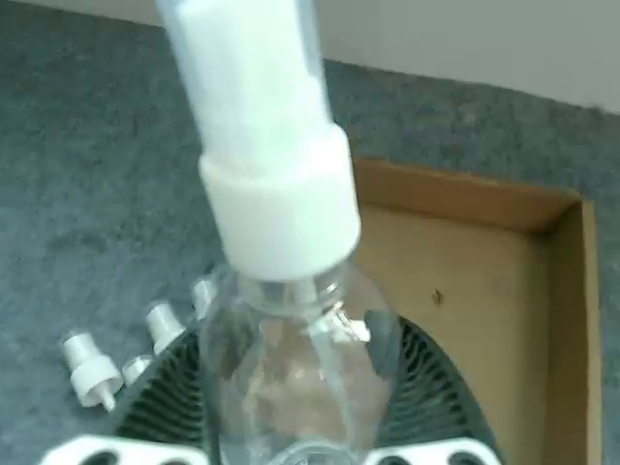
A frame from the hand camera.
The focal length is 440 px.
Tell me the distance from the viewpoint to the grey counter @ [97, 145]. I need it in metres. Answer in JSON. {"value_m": 0.350}
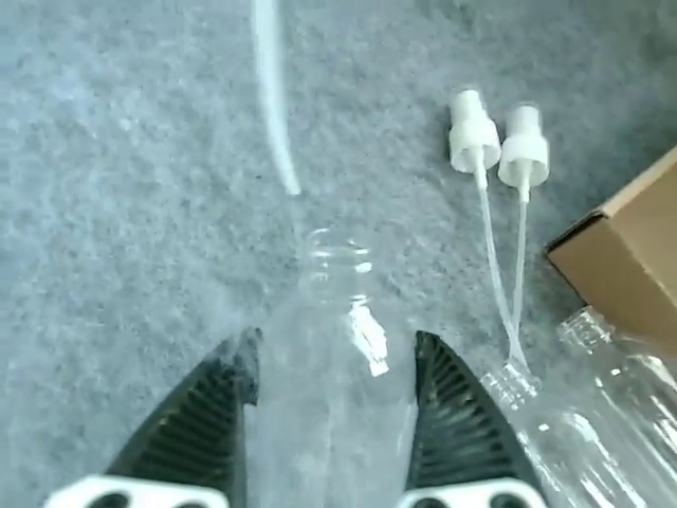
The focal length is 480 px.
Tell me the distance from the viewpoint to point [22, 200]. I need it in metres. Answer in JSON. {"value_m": 0.189}
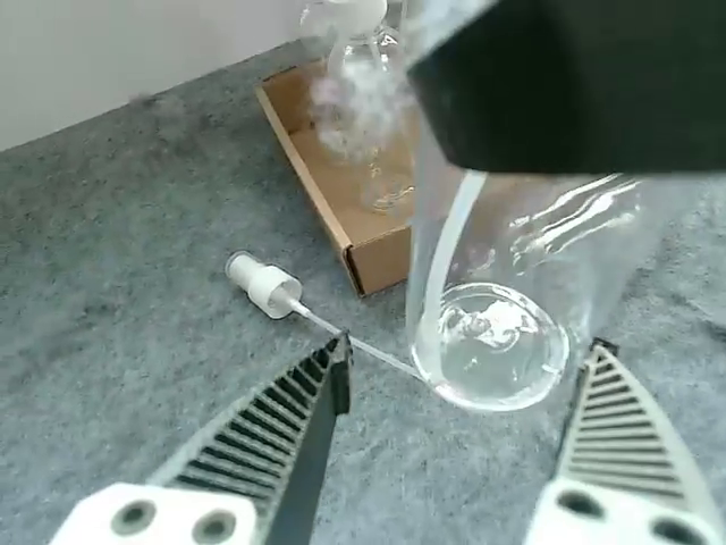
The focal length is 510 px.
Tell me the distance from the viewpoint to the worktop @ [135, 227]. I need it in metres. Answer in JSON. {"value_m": 0.320}
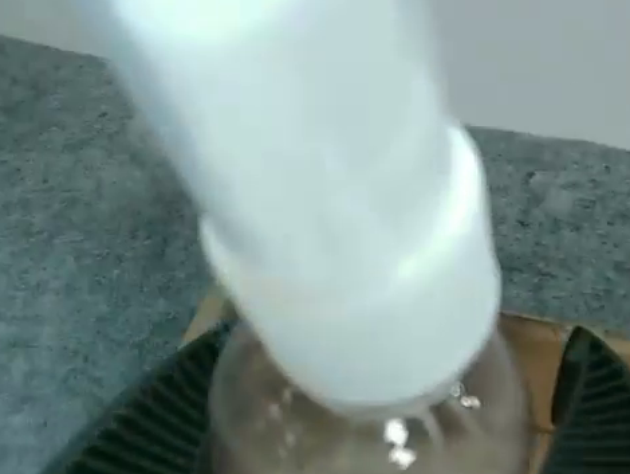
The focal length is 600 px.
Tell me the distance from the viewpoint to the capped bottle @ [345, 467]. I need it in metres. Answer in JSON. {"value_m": 0.082}
